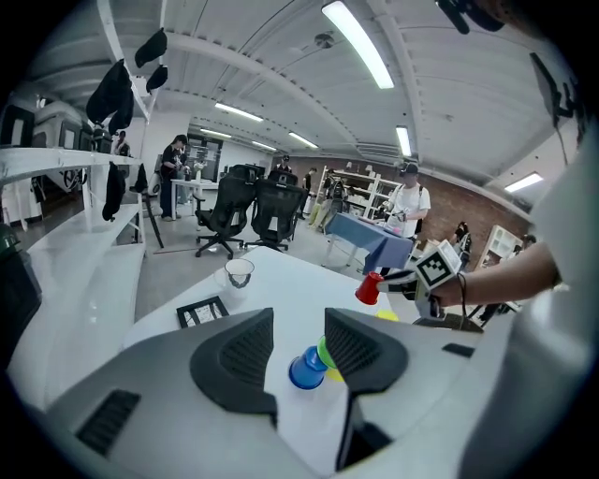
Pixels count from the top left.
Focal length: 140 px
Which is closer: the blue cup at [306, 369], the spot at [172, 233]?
The blue cup at [306, 369].
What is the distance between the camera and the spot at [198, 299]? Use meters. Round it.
0.31 m.
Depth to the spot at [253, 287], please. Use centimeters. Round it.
42 cm.
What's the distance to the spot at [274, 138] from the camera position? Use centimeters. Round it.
502 cm.
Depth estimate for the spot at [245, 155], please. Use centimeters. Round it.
517 cm.
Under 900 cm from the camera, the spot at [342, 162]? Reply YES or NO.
YES.
